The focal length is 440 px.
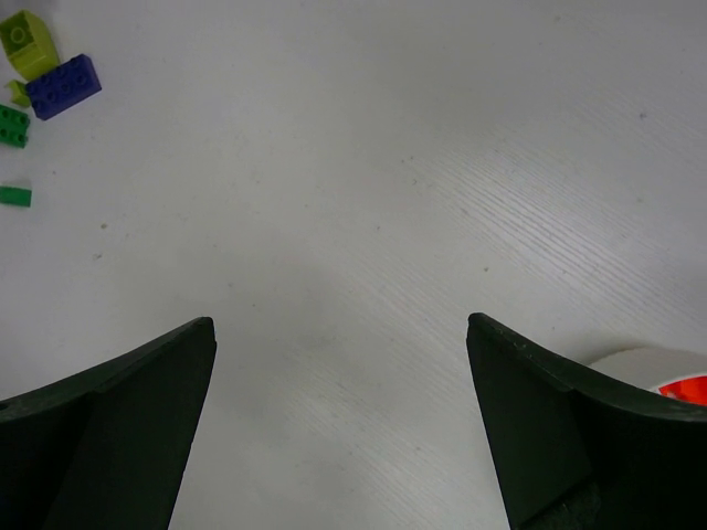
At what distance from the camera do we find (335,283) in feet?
1.132

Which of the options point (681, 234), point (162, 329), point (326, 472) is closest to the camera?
point (681, 234)

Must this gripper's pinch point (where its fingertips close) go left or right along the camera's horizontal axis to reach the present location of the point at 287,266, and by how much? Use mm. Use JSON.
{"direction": "left", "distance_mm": 49}

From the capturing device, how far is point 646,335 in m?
0.307

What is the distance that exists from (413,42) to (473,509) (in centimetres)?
36.0

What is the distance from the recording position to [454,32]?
0.327 meters

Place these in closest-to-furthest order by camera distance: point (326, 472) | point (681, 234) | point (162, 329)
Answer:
point (681, 234) → point (326, 472) → point (162, 329)

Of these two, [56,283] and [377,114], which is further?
[56,283]

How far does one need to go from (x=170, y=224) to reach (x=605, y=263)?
343 mm

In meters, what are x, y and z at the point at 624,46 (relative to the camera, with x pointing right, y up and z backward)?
(0.191, 0.157, -0.307)

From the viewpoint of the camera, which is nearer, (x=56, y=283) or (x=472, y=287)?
(x=472, y=287)

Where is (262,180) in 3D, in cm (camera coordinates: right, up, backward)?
(-7.6, 7.1, -35.4)

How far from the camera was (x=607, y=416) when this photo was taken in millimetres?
66

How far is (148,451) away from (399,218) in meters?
0.261

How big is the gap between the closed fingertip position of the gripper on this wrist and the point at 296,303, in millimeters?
206

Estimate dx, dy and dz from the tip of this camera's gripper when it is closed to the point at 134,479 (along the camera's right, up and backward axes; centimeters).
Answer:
(-4.3, -2.7, 5.4)

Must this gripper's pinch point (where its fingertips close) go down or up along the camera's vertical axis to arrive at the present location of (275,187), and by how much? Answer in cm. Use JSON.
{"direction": "up", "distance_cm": 8.5}

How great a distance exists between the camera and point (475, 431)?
0.329 m

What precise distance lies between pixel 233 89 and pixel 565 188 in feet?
0.889

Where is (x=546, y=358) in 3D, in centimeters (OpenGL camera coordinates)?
(4.4, -2.1, -10.1)

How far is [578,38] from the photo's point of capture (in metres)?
0.312

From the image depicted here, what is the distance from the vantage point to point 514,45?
320 millimetres

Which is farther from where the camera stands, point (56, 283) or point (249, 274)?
point (56, 283)

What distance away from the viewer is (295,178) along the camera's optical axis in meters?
0.349

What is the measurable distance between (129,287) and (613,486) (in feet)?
1.280

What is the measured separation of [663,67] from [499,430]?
0.317m

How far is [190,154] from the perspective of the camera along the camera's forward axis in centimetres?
36.5
